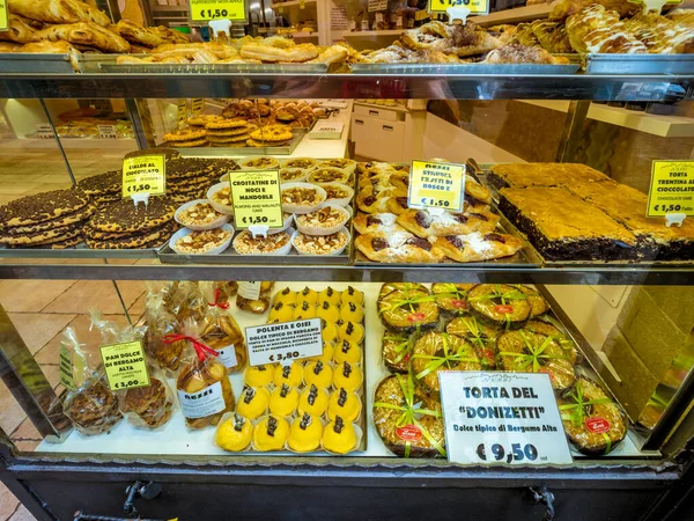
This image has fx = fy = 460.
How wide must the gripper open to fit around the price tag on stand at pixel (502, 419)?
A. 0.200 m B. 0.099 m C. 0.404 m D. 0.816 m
A
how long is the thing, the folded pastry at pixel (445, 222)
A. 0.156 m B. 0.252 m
A
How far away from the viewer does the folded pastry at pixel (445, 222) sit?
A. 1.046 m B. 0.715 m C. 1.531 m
B
